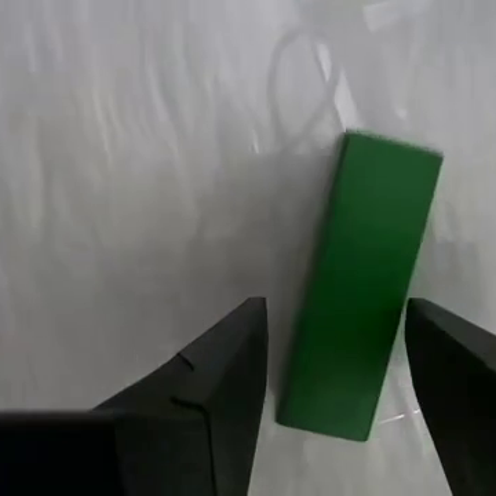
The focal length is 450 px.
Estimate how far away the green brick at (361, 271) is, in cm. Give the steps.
Actual size ≈ 7.7 cm
Opposite edges: (320, 431), (394, 143)
Apparent size = √((394 − 320)² + (431 − 143)²) = 297 px
Depth = focal length × actual size / apparent size = 450 × 7.7 / 297 = 11.7 cm
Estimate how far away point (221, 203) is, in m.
0.126
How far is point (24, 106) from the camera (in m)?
0.121
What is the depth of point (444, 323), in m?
0.091
